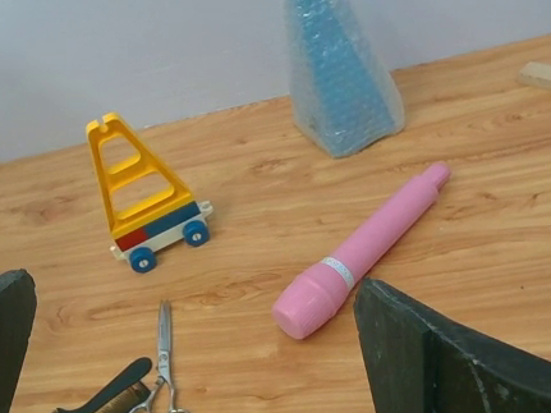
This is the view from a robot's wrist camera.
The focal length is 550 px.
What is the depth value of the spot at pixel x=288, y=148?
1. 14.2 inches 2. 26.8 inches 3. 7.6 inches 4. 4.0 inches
2.
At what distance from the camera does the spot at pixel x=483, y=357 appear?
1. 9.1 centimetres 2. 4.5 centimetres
1.
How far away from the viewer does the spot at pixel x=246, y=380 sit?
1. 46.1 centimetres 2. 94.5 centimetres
1.
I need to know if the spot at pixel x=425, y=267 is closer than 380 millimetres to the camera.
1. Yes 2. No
2.
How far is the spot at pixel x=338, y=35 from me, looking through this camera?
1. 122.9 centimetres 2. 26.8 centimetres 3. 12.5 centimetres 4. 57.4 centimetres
4.
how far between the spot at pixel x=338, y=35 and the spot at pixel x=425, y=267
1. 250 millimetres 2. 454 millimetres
1.
